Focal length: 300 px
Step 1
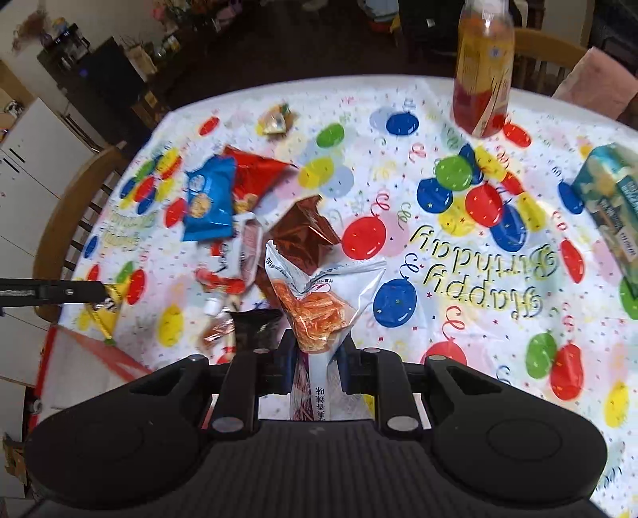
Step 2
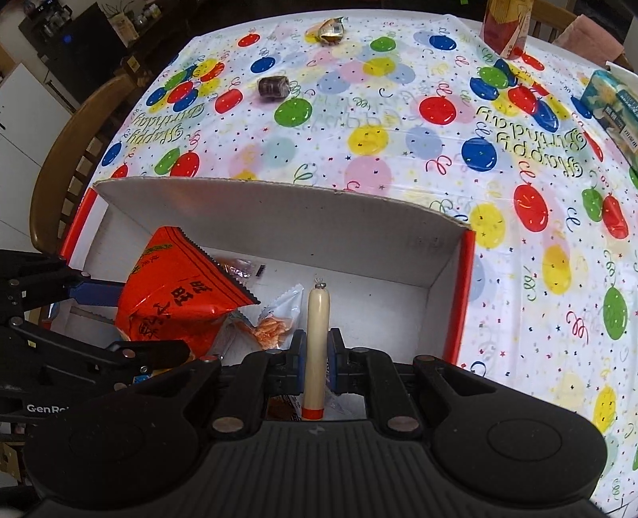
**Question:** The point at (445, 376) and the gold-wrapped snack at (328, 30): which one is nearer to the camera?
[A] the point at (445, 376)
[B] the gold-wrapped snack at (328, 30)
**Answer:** A

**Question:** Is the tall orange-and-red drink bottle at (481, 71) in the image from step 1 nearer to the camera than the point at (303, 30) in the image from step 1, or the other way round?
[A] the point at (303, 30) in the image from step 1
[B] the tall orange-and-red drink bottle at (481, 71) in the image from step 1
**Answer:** B

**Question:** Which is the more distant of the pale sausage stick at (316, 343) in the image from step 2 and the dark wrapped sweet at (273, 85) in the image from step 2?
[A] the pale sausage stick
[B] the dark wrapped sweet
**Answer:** B

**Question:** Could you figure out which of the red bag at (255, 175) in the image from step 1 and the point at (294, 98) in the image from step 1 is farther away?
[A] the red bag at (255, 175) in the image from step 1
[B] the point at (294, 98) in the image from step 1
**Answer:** B

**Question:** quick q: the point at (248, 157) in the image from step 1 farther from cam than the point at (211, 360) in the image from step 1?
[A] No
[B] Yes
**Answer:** B

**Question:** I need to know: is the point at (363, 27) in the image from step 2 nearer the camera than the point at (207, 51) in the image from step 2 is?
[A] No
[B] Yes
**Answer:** B

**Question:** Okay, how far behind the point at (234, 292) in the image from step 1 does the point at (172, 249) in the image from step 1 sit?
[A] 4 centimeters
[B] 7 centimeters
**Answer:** B

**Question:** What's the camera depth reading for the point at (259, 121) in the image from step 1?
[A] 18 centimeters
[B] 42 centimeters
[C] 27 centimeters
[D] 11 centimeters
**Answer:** B

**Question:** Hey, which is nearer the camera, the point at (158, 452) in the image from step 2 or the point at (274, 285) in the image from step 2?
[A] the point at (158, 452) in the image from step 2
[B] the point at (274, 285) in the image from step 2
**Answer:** A

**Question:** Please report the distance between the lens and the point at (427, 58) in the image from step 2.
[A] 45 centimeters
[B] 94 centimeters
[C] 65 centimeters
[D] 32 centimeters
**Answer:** D

